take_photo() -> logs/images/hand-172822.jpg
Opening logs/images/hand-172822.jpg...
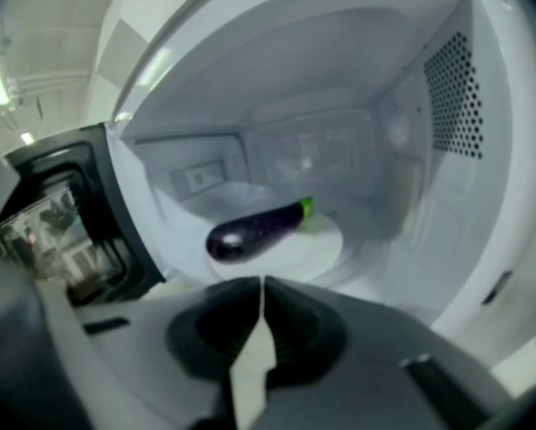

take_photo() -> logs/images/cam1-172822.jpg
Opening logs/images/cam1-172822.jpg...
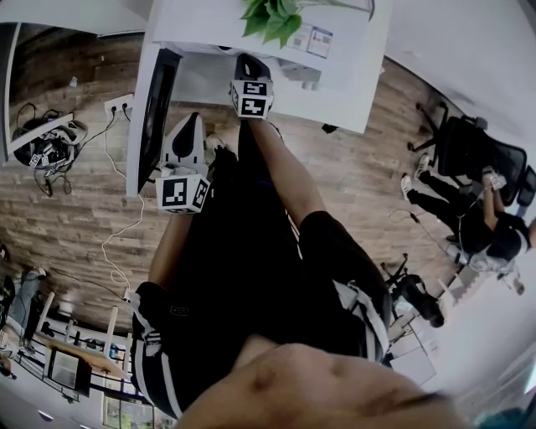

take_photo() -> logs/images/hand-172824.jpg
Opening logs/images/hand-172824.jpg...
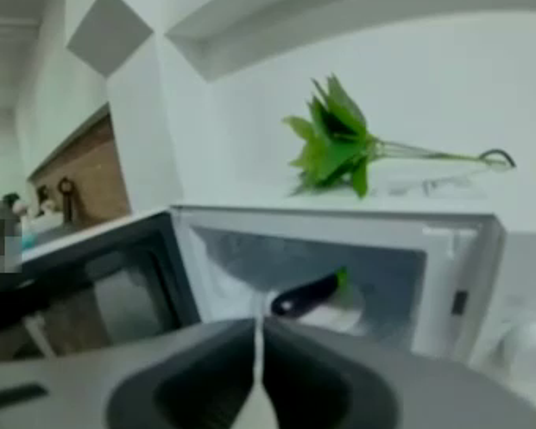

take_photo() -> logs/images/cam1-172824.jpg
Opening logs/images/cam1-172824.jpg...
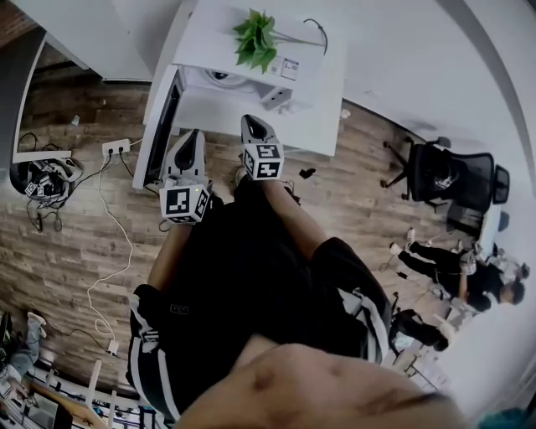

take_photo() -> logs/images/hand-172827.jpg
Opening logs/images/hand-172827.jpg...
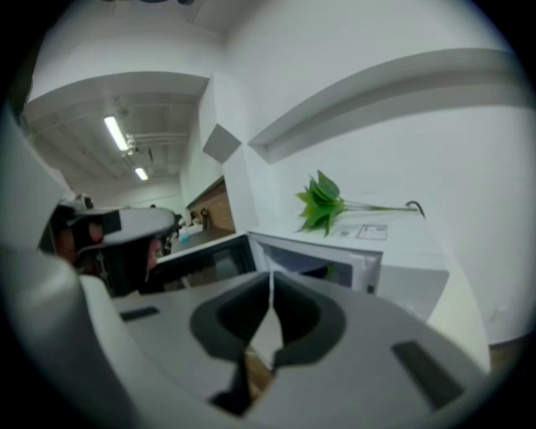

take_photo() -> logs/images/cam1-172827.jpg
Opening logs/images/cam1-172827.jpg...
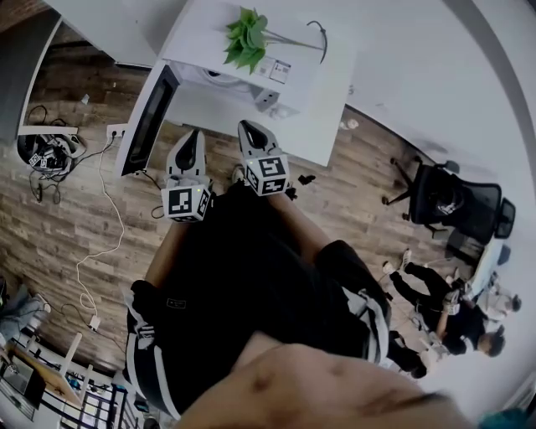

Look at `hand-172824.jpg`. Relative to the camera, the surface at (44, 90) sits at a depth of 146.4cm.
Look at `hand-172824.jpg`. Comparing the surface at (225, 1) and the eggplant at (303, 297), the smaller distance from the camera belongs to the eggplant at (303, 297).
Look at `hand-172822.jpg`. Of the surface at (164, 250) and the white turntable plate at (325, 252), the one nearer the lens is the white turntable plate at (325, 252).
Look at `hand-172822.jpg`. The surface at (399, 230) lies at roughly 13.7cm from the camera.
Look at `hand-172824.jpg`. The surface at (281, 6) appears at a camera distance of 52.4cm.
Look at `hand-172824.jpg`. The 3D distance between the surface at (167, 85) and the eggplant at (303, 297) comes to 66.3cm.
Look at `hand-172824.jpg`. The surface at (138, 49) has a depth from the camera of 61.0cm.
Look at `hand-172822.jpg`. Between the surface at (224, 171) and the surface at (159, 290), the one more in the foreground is the surface at (159, 290).
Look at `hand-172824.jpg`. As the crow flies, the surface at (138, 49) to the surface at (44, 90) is 186.3cm.
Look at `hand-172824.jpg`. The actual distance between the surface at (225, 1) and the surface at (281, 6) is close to 15.4cm.
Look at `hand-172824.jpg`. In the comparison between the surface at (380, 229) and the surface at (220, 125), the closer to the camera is the surface at (380, 229).
